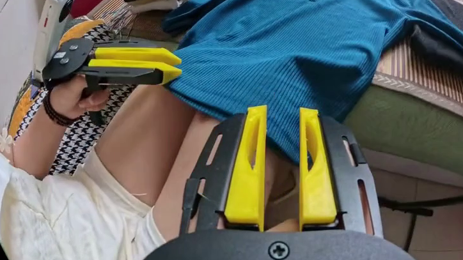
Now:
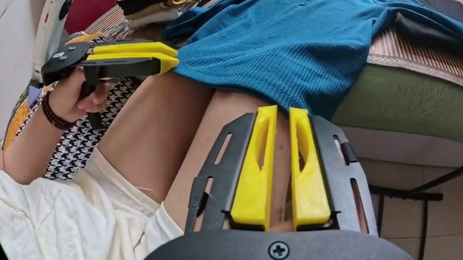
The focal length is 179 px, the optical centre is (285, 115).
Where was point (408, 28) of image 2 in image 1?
[424, 46]
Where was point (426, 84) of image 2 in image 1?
[432, 115]
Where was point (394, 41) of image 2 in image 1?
[407, 58]
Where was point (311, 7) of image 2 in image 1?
[321, 5]
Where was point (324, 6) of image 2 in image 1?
[336, 4]
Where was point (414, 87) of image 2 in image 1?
[418, 116]
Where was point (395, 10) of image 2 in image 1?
[413, 21]
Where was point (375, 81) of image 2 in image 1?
[378, 105]
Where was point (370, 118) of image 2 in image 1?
[366, 140]
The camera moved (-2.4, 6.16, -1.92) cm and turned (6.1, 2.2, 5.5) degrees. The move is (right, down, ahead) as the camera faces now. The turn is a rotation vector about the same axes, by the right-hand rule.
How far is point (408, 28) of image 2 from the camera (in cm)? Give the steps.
Same point in image 1: (424, 46)
Lens distortion: too large to triangulate
Estimated depth ≈ 29.9 cm
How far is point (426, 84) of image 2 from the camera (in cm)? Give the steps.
Same point in image 1: (432, 115)
Lens distortion: too large to triangulate
Estimated depth ≈ 27.9 cm
